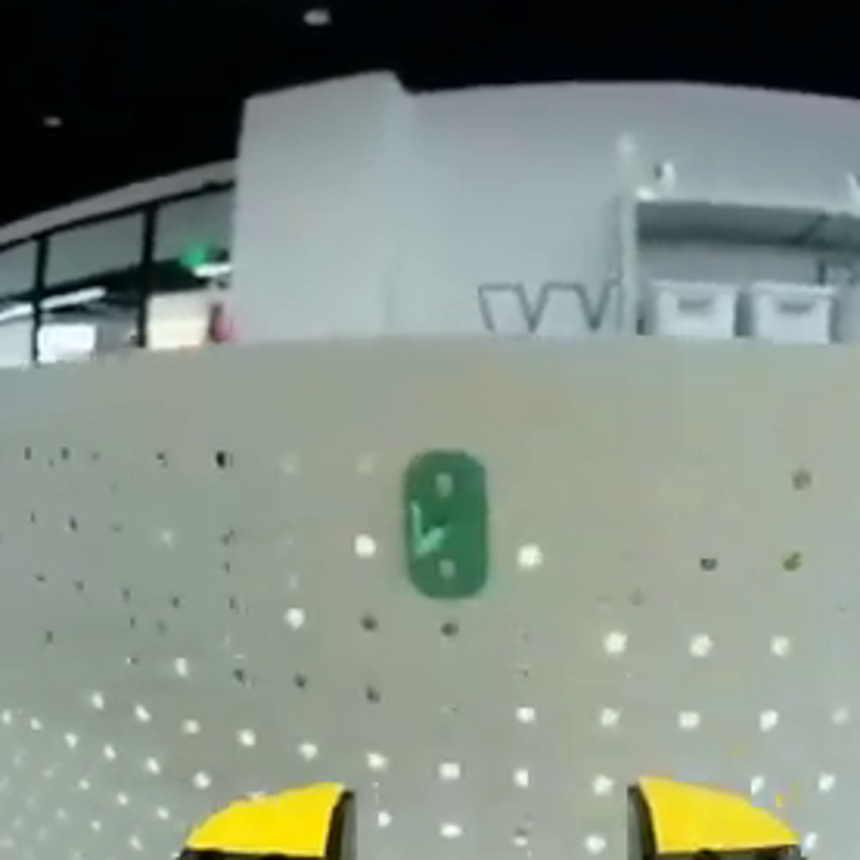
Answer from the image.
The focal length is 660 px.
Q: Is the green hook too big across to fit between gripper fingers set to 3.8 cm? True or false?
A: False.
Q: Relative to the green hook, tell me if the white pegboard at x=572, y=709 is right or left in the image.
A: right
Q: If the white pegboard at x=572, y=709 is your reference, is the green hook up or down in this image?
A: up
